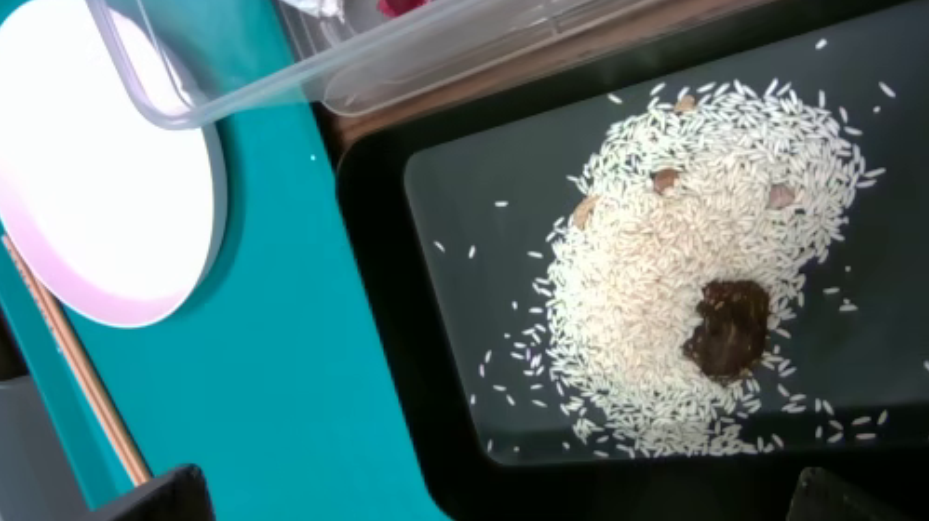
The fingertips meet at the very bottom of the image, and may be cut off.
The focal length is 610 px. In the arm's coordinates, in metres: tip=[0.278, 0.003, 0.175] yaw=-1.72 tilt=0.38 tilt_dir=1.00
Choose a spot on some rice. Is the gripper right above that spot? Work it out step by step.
Rice: at (652, 281)
Where the gripper would land: (645, 252)
Offset right in the picture ≈ 0.004 m
Offset up in the picture ≈ -0.014 m
Picture right, in the arm's axes = (cos(yaw), sin(yaw)) = (cos(-1.72), sin(-1.72)) = (-0.149, -0.989)
Picture up, in the arm's axes = (-sin(yaw), cos(yaw)) = (0.989, -0.149)
Move = offset right × picture right + offset up × picture up = 0.004 × (-0.149, -0.989) + (-0.014) × (0.989, -0.149) = (-0.014, -0.002) m
Goal = tip + move = (0.278, 0.003) + (-0.014, -0.002) = (0.264, 0.001) m
Distance to move = √((-0.014)² + (-0.002)²) = 0.014 m
Lined up (within 0.02 m)? 0.014 < 0.02, so yes
